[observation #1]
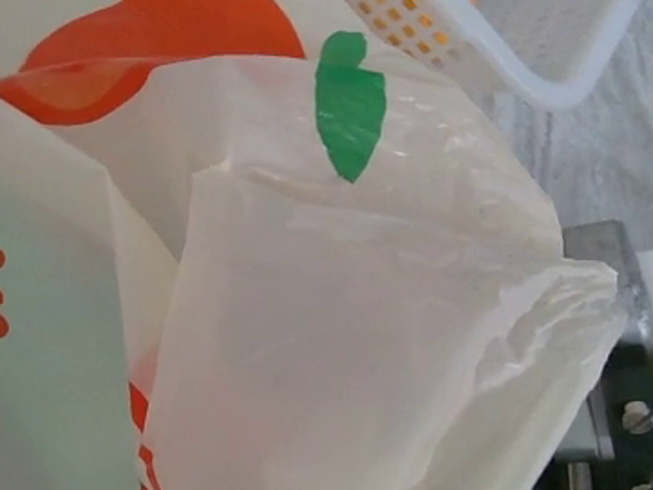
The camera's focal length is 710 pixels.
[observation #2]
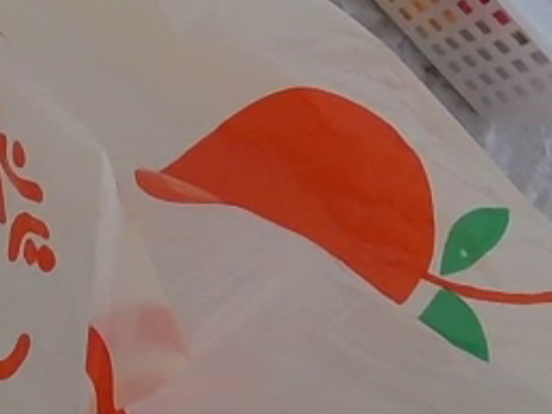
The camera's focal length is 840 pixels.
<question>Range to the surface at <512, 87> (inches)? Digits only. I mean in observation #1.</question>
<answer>12.1</answer>
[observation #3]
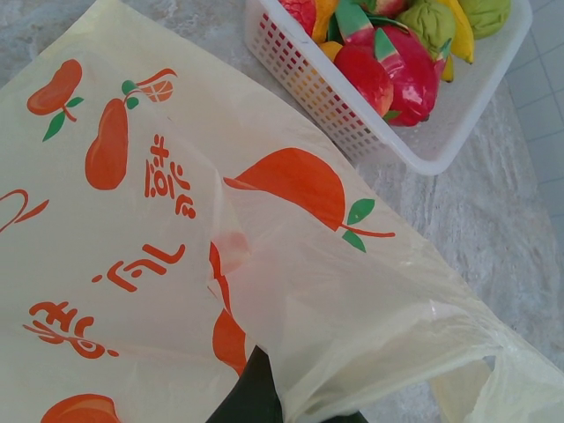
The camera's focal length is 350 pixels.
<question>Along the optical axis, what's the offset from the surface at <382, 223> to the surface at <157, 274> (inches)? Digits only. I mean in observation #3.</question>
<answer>3.5</answer>
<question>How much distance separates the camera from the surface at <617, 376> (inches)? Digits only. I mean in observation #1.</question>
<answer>5.2</answer>
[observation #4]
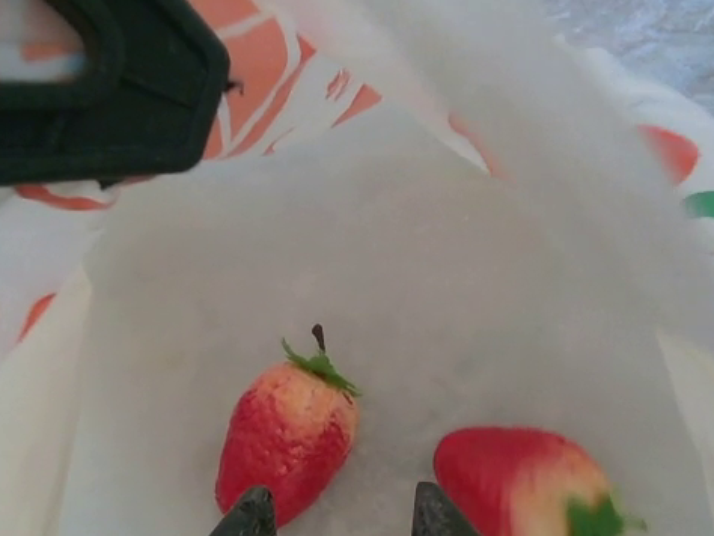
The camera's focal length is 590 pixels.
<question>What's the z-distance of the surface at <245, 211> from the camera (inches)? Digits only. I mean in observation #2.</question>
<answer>6.0</answer>
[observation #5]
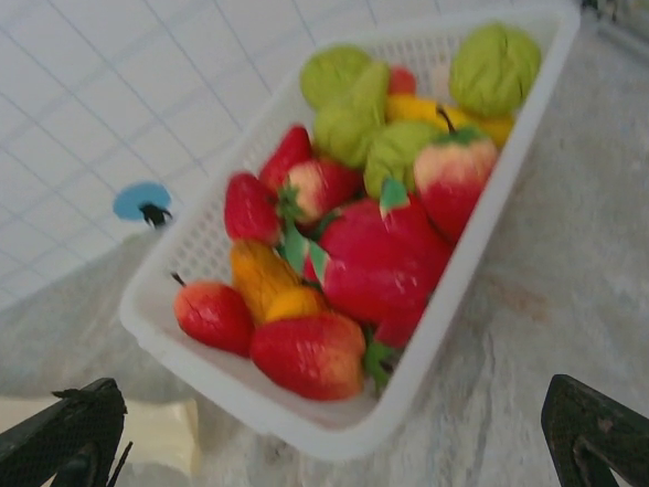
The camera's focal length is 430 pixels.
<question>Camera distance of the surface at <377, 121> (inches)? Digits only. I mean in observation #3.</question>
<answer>11.5</answer>
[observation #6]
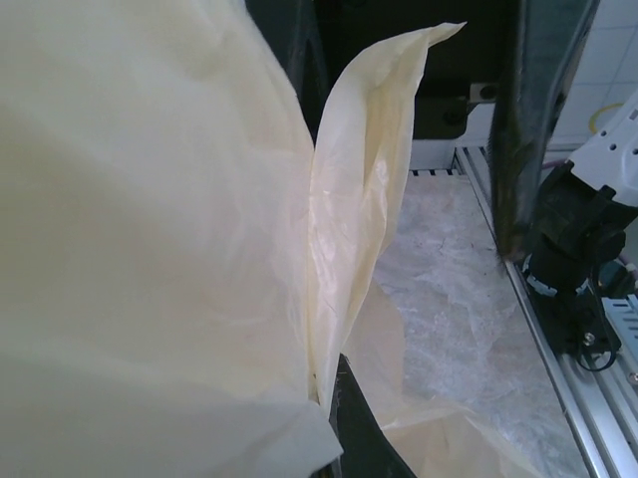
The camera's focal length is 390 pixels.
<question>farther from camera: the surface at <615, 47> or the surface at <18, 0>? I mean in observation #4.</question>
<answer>surface at <615, 47></answer>
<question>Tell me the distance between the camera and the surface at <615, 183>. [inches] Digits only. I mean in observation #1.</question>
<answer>20.3</answer>
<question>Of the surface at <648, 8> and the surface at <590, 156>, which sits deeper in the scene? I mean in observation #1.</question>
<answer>surface at <648, 8></answer>
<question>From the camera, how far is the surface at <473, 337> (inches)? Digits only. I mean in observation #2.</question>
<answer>5.1</answer>
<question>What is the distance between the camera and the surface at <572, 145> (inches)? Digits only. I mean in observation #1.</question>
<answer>19.6</answer>
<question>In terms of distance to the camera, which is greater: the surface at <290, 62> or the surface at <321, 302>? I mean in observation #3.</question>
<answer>surface at <290, 62></answer>
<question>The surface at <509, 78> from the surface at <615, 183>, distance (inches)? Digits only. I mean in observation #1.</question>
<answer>9.7</answer>
